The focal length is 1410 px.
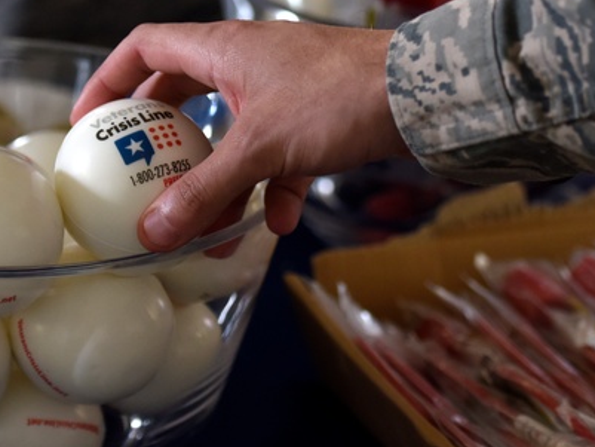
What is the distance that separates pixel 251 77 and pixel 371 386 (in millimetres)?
216

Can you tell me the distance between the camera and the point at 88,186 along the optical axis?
809 mm

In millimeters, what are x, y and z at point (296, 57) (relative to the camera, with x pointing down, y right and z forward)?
(-100, -1, 846)

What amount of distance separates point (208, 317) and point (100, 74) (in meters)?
0.20

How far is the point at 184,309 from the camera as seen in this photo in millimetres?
838

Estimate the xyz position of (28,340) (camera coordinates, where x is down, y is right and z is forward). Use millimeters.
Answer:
(64, -147, 779)

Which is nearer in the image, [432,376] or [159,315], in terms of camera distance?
[159,315]

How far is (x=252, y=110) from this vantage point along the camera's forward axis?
831 mm

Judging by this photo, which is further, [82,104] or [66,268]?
[82,104]

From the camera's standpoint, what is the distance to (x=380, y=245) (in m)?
1.07

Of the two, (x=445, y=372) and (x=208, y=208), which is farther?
(x=445, y=372)

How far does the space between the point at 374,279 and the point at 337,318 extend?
88 mm

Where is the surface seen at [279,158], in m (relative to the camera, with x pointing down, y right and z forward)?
(-0.04, -0.01, 0.83)

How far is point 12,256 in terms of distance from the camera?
760 mm

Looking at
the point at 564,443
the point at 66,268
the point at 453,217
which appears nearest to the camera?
the point at 66,268

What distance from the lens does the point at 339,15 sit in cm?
125

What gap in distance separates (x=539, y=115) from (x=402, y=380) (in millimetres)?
224

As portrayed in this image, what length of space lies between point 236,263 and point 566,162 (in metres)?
0.21

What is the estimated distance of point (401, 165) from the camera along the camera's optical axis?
3.90 feet

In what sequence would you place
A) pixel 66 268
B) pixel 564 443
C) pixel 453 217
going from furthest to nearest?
pixel 453 217 > pixel 564 443 > pixel 66 268

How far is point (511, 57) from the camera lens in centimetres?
80

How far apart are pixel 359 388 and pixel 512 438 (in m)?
0.11

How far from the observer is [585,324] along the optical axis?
39.6 inches
